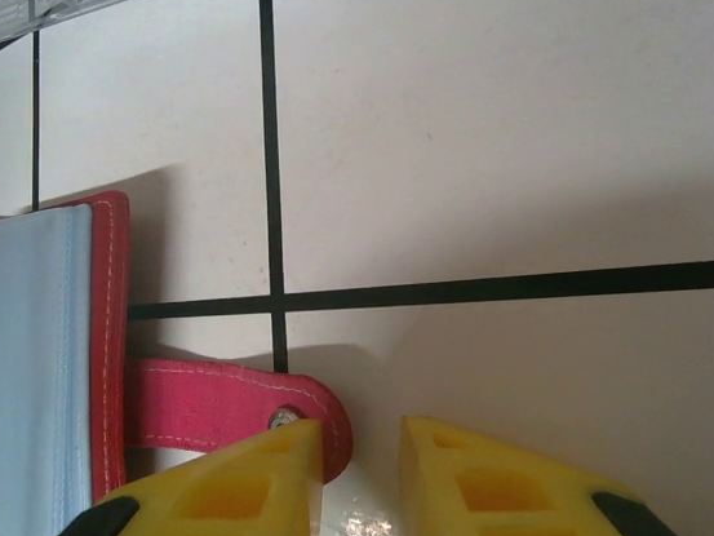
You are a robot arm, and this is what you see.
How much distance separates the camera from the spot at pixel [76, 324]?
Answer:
12.0 cm
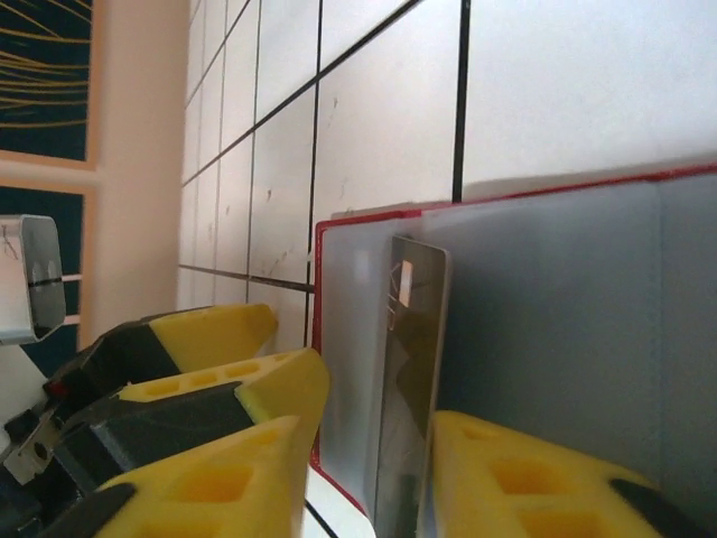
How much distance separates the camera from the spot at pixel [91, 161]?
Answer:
56.8 cm
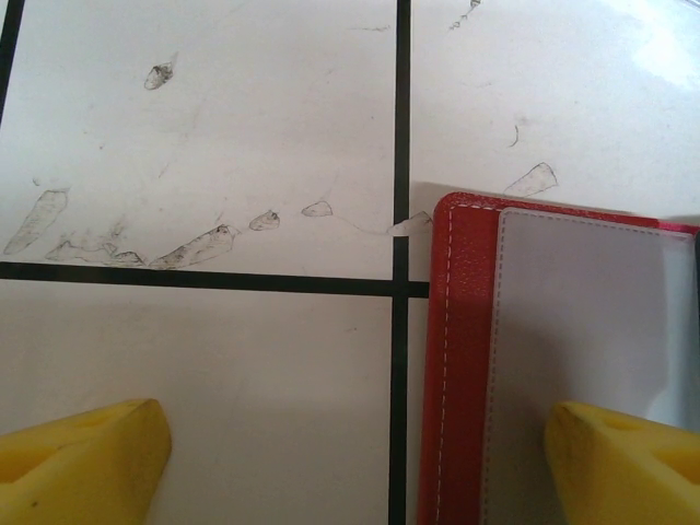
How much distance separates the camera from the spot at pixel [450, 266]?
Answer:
9.9 cm
